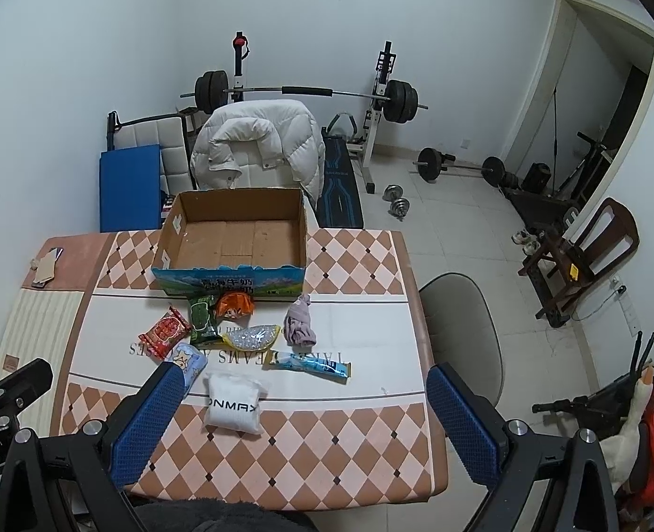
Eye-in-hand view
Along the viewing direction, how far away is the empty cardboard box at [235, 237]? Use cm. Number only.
68.3

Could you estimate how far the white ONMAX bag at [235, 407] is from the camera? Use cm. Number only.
41.1

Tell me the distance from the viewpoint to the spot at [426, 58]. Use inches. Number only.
62.8

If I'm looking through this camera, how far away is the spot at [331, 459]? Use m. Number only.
0.421

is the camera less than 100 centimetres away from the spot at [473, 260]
No.

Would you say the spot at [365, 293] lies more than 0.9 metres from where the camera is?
No.

